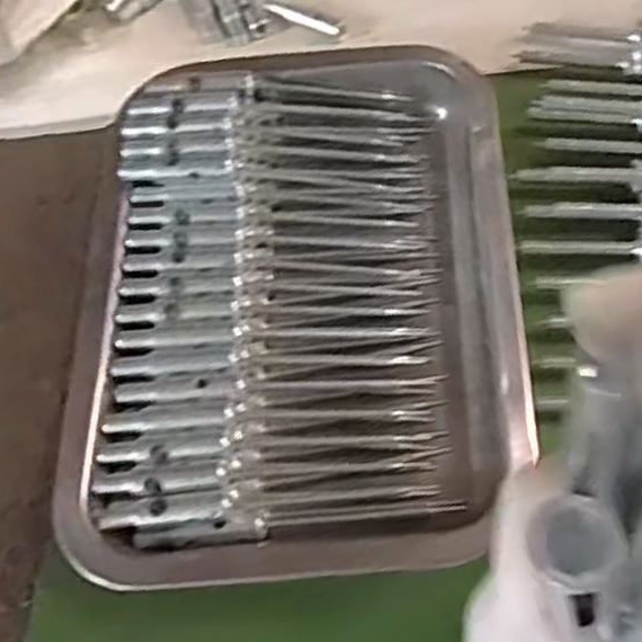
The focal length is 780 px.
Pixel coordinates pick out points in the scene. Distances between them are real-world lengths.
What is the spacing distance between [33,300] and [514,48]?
0.937 feet

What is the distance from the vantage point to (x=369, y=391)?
348 mm

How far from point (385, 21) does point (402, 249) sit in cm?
15.3

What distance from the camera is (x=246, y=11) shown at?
0.462m

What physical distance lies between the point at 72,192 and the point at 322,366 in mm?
182

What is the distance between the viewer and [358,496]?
12.91 inches

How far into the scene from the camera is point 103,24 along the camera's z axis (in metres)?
0.484

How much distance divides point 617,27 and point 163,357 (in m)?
0.299

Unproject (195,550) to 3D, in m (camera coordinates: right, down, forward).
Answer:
(-0.046, 0.090, 0.320)

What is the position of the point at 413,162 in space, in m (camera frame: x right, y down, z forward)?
(0.050, -0.081, 0.397)

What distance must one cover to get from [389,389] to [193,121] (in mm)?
160

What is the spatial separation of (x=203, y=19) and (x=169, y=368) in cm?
22.5

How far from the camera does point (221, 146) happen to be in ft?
1.252

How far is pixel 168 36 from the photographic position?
0.468 meters

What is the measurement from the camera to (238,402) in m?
0.338

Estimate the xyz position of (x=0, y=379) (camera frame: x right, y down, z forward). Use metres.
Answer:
(-0.146, 0.028, 0.401)

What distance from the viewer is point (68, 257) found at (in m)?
0.426

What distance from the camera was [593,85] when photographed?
0.405 meters
